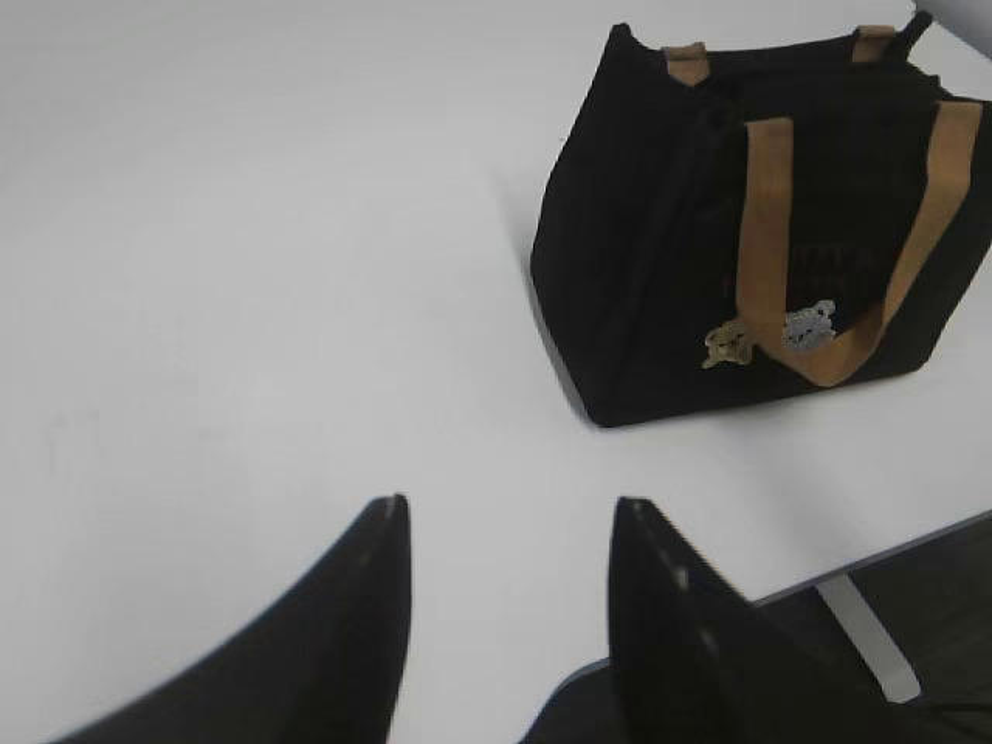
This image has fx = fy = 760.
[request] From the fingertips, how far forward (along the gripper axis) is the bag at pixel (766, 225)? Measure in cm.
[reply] approximately 18.5 cm
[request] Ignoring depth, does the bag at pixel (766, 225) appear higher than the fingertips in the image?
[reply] yes
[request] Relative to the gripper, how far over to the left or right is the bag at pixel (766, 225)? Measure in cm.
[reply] 9.7 cm right
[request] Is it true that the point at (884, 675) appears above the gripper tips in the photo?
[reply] no
